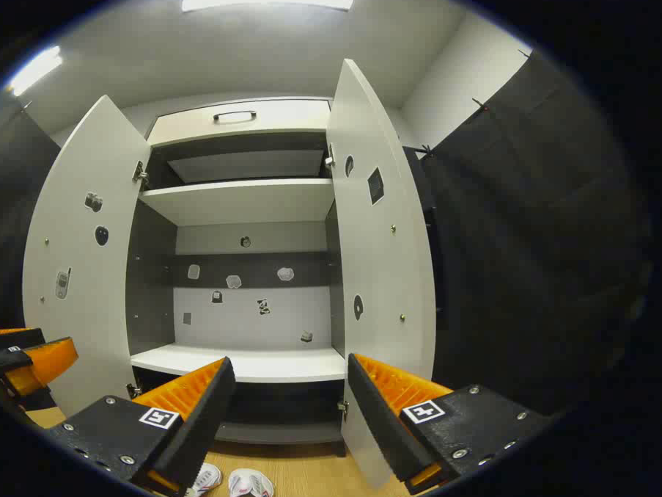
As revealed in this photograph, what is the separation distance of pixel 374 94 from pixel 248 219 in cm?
57.0

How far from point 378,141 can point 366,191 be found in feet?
0.273

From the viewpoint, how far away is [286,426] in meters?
0.417

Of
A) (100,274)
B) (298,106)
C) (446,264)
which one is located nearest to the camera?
(100,274)

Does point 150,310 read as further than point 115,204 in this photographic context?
Yes

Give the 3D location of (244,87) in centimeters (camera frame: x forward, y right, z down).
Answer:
(157.9, -70.1, -170.1)

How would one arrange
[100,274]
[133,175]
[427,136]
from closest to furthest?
1. [100,274]
2. [133,175]
3. [427,136]

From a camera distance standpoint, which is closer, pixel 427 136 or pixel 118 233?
pixel 118 233

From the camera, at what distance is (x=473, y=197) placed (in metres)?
0.924

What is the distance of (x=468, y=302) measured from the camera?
0.901 metres

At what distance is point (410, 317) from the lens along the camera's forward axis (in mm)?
201

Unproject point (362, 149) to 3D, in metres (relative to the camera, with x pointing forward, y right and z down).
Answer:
(0.302, 0.050, -0.156)

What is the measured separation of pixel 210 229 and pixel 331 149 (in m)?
0.485

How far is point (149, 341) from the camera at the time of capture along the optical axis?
1.439ft

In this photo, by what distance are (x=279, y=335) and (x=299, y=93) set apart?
2.272m

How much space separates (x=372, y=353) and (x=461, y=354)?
880 millimetres

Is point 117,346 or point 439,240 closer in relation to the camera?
point 117,346

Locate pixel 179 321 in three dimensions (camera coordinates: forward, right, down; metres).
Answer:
(0.601, -0.473, 0.270)

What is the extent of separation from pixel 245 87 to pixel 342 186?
2072 millimetres

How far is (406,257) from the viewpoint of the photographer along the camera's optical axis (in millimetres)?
213

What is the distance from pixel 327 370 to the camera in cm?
44.2

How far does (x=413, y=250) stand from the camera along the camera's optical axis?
7.88 inches

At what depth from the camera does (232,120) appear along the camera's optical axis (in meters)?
0.497
